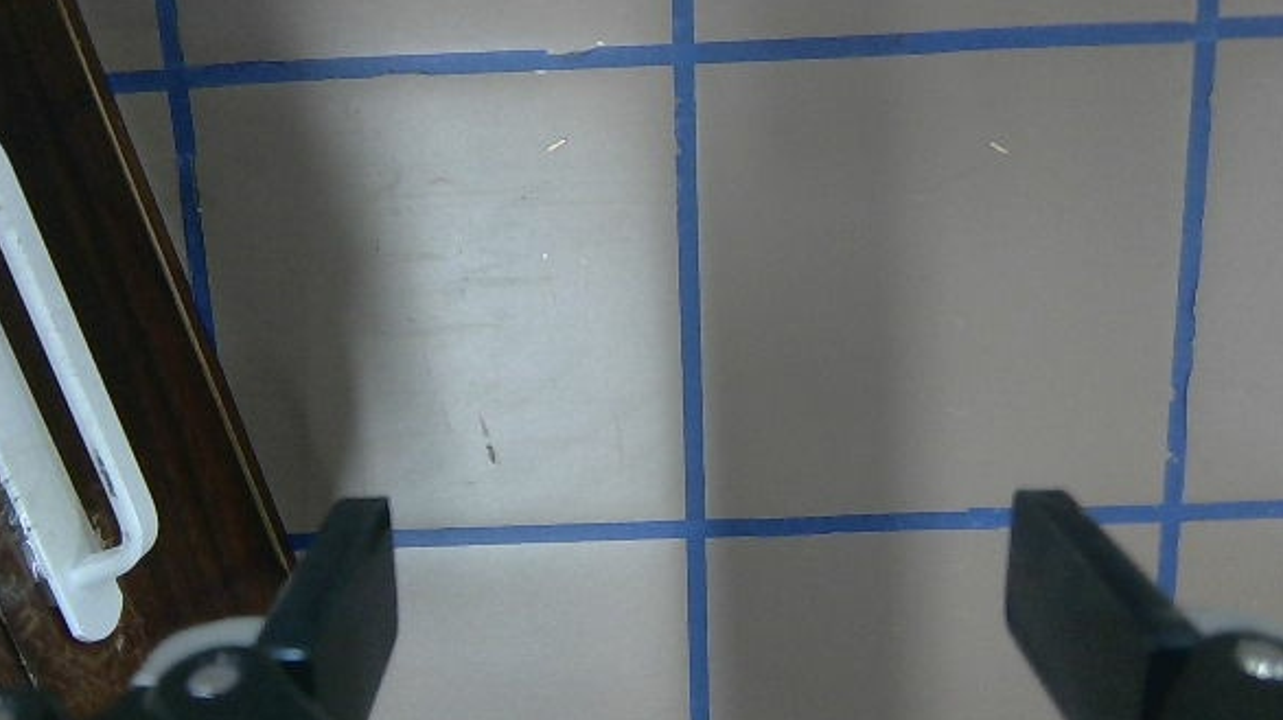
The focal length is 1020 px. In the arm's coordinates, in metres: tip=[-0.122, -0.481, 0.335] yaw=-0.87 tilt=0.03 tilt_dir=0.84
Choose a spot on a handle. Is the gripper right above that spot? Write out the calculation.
Handle: pixel (71, 556)
Where the gripper would land: (669, 230)
Gap right in the image ≈ -0.204 m
Gap up in the image ≈ -0.085 m
Image right, in the arm's axes = (cos(yaw), sin(yaw)) = (cos(-0.87), sin(-0.87)) = (0.645, -0.764)
Image up, in the arm's axes = (-sin(yaw), cos(yaw)) = (0.764, 0.645)
Move = gap right × image right + gap up × image up = -0.204 × (0.645, -0.764) + (-0.085) × (0.764, 0.645) = (-0.197, 0.101) m
New position = tip + move = (-0.122, -0.481) + (-0.197, 0.101) = (-0.319, -0.380) m
Distance to move = √((-0.197)² + 0.101²) = 0.221 m
Lined up (within 0.02 m)? 0.221 ≥ 0.02, so no
